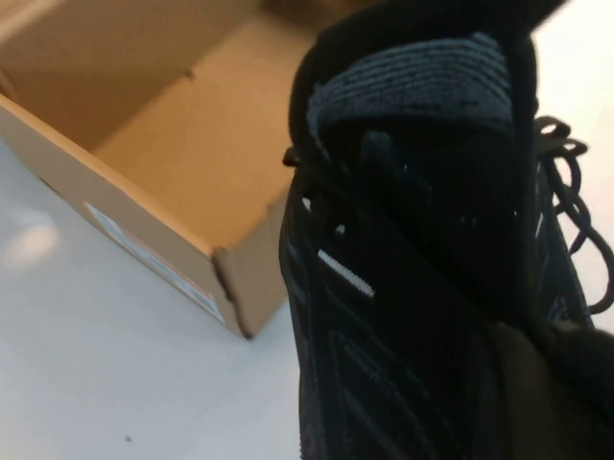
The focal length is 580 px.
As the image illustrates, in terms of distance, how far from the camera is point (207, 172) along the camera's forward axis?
0.447m

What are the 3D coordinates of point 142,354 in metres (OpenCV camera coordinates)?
(-0.105, 0.072, 0.381)

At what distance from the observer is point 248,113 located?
18.67 inches

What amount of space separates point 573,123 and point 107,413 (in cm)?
39.3

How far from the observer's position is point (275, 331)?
383 mm

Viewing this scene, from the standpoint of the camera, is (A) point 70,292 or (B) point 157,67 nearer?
(A) point 70,292

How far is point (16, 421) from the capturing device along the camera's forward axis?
0.366m

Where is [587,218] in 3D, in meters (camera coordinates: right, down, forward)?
(0.197, -0.017, 0.409)

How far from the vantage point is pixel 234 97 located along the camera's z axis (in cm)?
48.4

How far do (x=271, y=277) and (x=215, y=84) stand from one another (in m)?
0.222

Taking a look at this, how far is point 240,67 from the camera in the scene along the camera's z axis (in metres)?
0.500

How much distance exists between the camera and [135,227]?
330 millimetres

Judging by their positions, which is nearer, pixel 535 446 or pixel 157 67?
pixel 535 446

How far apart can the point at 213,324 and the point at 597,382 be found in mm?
322

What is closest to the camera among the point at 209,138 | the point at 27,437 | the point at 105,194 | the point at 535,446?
the point at 535,446

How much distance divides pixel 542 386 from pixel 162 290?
1.136 ft

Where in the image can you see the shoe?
[403,249]

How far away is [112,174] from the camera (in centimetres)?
29.7

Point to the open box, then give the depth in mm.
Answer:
(183, 134), 468 mm
